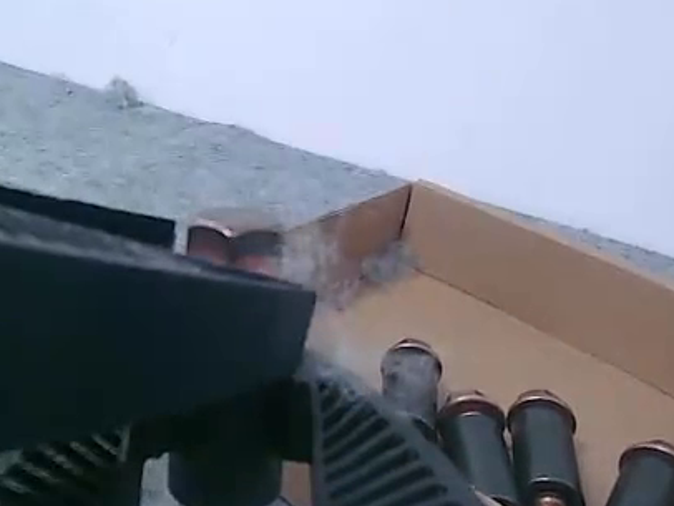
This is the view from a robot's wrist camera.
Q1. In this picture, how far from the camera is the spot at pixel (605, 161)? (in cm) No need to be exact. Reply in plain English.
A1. Seen from the camera, the spot at pixel (605, 161) lies at a depth of 47 cm.

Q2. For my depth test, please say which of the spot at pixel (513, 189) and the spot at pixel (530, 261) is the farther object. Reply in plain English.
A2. Looking at the spot at pixel (513, 189) and the spot at pixel (530, 261), the one further back is the spot at pixel (513, 189).

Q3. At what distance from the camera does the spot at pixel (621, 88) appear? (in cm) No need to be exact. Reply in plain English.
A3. The distance between the camera and the spot at pixel (621, 88) comes out to 45 cm.

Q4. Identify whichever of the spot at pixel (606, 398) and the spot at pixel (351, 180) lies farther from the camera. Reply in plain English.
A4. Measured from the camera, the farther of the spot at pixel (606, 398) and the spot at pixel (351, 180) is the spot at pixel (351, 180).

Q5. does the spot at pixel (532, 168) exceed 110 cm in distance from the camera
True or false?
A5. False

